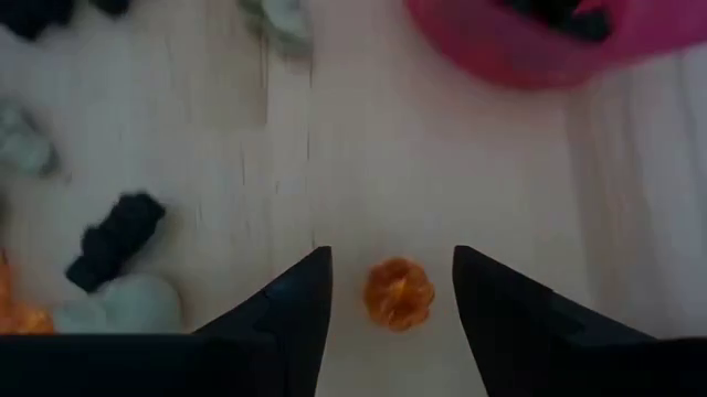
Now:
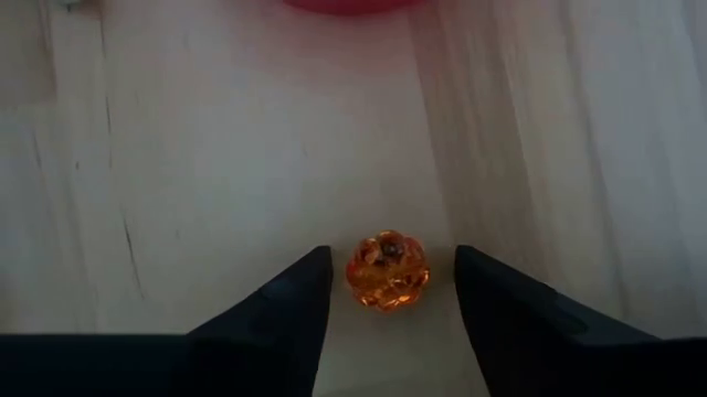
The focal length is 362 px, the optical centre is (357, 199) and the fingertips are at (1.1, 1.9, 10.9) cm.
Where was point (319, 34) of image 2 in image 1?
[486, 99]
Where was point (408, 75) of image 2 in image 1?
[558, 142]
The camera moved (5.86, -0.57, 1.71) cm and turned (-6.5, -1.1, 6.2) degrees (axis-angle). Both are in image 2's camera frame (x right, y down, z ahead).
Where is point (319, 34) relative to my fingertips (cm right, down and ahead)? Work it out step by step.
In image 1: (486, 99)
Lens distortion: small
Without the rotation = (486, 99) rotated by (6.5, 1.1, -6.2) degrees = (485, 38)
Shift in x = 485 - 319 = 166 px
Pixels from centre = 485 - 357 = 128 px
Depth = (focal length * move right - pixels from centre * move ahead) / shift = (362 * 5.86 - 128 * 1.71) / 166 = (2121.32 - 218.88) / 166 = 1902.44 / 166 = 11.5 cm
Right of the camera = (x - centre x) * depth / focal length = (319 - 357) * 11.5 / 362 = -1.2 cm
Down from the camera = (y - centre y) * depth / focal length = (34 - 199) * 11.5 / 362 = -5.2 cm
From the fingertips = (right, down, depth) - fingertips = (-1.2, -5.2, 11.5) - (1.1, 1.9, 10.9) = (-2.3, -7.1, 0.6) cm
Between the fingers? no
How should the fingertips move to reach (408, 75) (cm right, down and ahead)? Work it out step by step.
In image 1: (558, 142)
Lens distortion: small
Without the rotation = (558, 142) rotated by (6.5, 1.1, -6.2) degrees = (563, 75)
Shift in x = 563 - 408 = 155 px
Pixels from centre = 563 - 357 = 206 px
Depth = (focal length * move right - pixels from centre * move ahead) / shift = (362 * 5.86 - 206 * 1.71) / 155 = (2121.32 - 352.26) / 155 = 1769.06 / 155 = 11.4 cm
Right of the camera = (x - centre x) * depth / focal length = (408 - 357) * 11.4 / 362 = 1.6 cm
Down from the camera = (y - centre y) * depth / focal length = (75 - 199) * 11.4 / 362 = -3.9 cm
From the fingertips = (right, down, depth) - fingertips = (1.6, -3.9, 11.4) - (1.1, 1.9, 10.9) = (0.5, -5.8, 0.5) cm
Between the fingers? no
